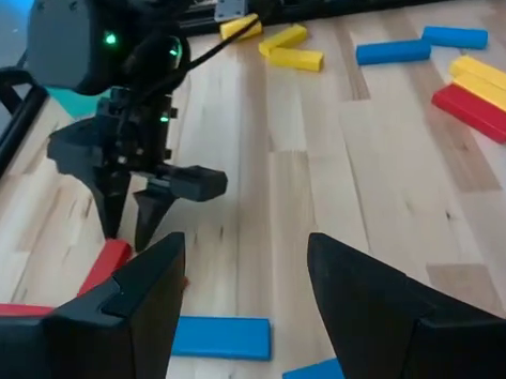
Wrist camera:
If this photo were printed on thin paper and viewed from the front, which side would the red block at pixel column 500, row 125 be on, right or left?
right
To get the blue block at pixel column 229, row 337 sliding toward the red block at pixel column 500, row 125, which side of it do I hit, right or left, camera view?
left
